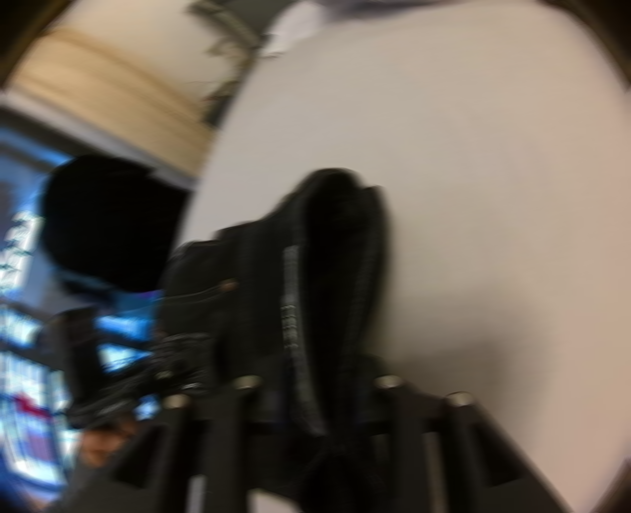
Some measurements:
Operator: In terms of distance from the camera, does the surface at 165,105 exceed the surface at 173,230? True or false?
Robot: true
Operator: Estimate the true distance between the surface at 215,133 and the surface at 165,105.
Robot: Roughly 444 mm.
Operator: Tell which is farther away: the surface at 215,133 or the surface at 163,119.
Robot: It would be the surface at 215,133.
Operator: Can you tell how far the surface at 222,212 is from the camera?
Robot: The camera is 358 mm from the surface at 222,212.
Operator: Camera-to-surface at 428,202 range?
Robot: It's 171 mm away.
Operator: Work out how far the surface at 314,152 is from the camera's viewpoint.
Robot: The camera is 271 mm from the surface at 314,152.
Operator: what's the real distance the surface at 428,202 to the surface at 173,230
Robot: Somewhere around 1003 mm.
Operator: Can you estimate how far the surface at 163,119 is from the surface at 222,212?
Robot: ~1411 mm
